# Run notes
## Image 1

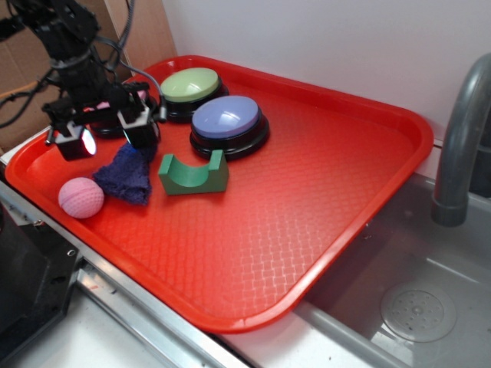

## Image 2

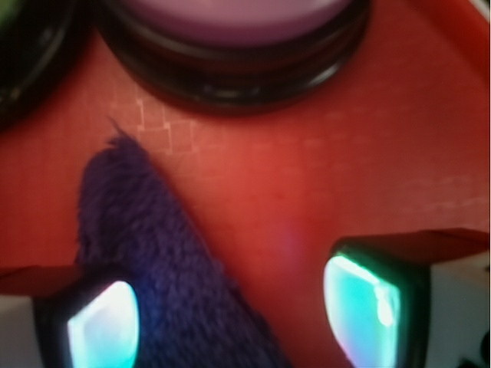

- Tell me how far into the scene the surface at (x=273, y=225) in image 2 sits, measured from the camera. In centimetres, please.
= 9.2
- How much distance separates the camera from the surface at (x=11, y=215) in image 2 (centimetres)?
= 9.1
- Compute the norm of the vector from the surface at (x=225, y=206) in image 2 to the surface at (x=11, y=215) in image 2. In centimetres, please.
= 8.3
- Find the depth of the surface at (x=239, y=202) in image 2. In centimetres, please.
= 9.2
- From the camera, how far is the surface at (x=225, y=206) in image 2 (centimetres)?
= 9.2
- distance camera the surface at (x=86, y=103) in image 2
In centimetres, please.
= 9.4
